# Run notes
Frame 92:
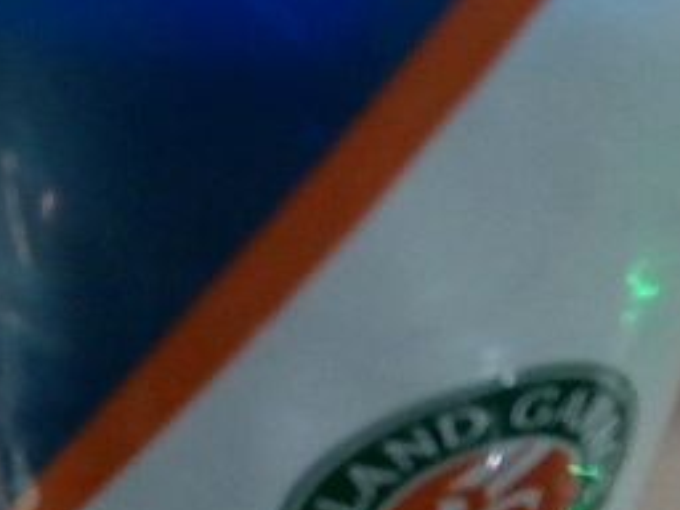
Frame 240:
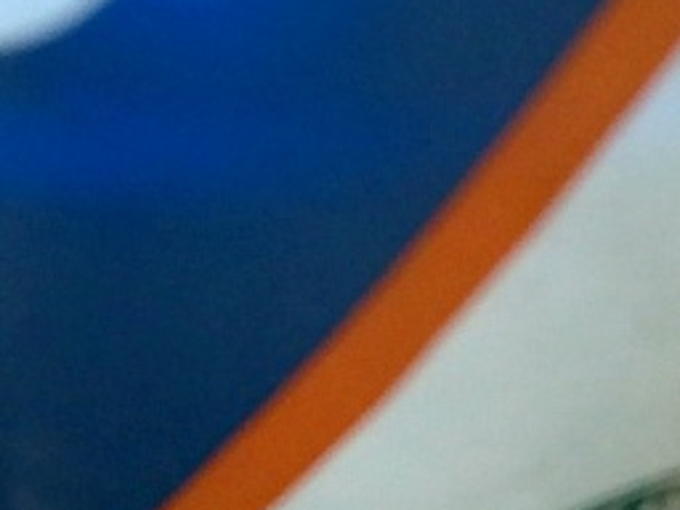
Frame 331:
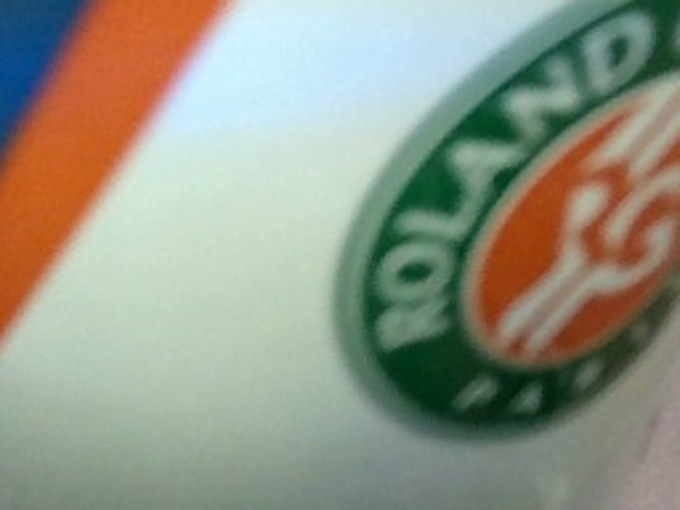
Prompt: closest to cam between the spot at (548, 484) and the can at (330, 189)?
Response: The can at (330, 189).

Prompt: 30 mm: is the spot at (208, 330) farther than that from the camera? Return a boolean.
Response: True

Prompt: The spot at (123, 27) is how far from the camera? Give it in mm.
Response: Approx. 56 mm.

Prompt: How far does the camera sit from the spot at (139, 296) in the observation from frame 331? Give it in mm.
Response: Approx. 62 mm.

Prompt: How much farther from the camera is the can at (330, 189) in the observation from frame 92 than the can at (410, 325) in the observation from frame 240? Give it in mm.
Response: 30 mm.

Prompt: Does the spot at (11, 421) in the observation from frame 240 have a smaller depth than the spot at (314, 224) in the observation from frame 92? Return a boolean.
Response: True

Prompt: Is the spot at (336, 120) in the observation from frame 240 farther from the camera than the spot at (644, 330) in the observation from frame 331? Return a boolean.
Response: False

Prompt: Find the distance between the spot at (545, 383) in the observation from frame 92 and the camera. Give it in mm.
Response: Approx. 111 mm.

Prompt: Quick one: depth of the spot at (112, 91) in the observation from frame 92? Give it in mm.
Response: Approx. 92 mm.

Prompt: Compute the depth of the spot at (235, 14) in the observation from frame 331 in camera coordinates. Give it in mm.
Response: Approx. 56 mm.

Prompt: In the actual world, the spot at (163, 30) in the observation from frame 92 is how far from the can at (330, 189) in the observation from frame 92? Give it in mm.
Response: Approx. 20 mm.

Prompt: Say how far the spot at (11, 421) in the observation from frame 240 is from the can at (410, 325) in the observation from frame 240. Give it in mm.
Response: Approx. 27 mm.

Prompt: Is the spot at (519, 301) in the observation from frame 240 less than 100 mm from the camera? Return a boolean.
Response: True

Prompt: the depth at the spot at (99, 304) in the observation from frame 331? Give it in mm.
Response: Approx. 63 mm.

